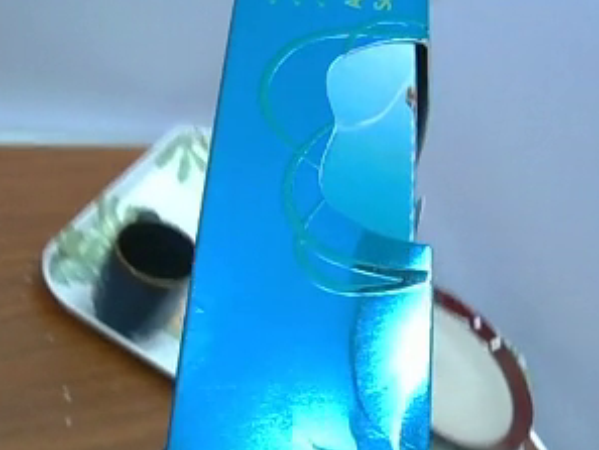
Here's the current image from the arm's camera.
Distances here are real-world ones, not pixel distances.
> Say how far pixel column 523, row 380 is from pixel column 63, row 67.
0.527 m
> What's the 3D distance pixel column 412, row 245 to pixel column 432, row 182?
0.810 m
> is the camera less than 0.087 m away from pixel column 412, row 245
no
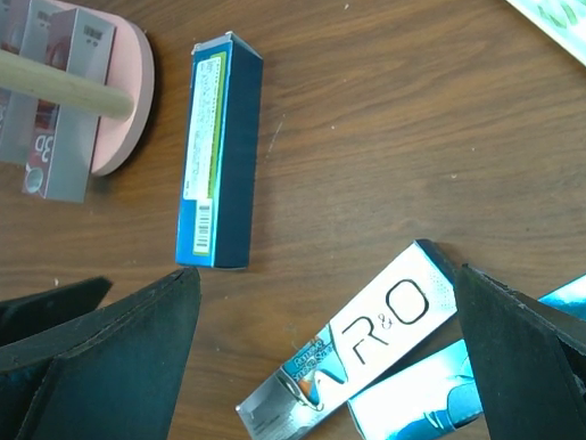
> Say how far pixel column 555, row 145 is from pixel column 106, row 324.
0.258 m
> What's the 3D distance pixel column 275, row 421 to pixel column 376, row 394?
0.088 m
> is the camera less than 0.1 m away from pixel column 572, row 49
no
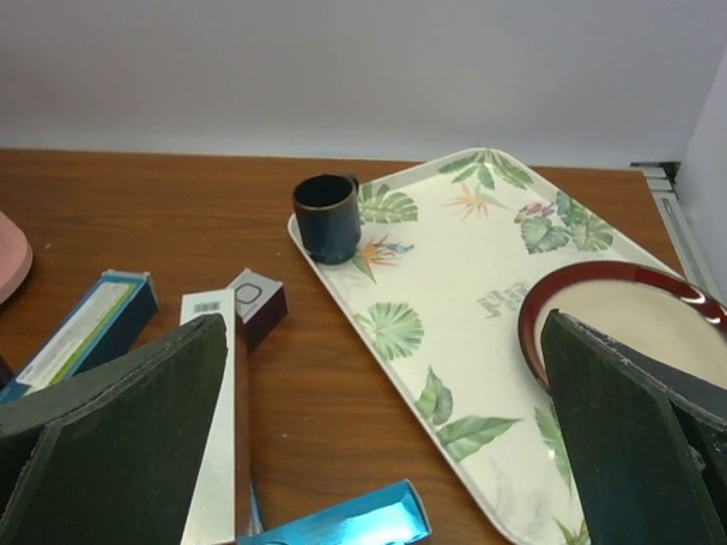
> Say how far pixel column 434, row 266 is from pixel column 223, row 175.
0.331 m
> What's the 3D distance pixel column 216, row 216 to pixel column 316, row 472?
0.361 m
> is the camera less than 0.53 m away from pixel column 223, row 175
no
